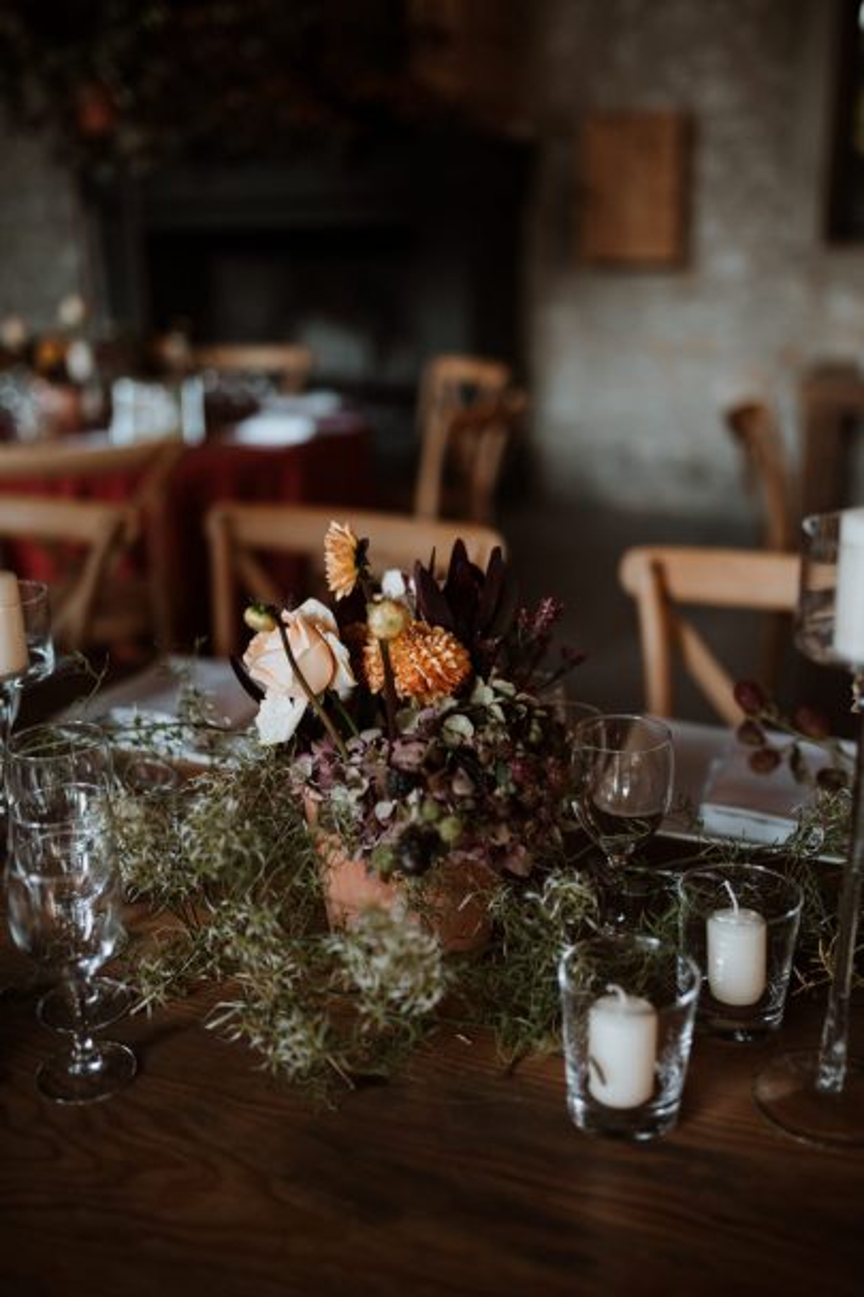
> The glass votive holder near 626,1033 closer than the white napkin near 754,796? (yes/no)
yes
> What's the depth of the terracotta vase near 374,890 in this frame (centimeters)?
roughly 116.7 cm
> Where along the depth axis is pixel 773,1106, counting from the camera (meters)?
roughly 1.103 m
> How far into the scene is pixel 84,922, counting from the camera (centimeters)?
roughly 113.2 cm
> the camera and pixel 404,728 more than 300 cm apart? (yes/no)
no
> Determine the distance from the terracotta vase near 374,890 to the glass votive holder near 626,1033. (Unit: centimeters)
roughly 19.2 cm
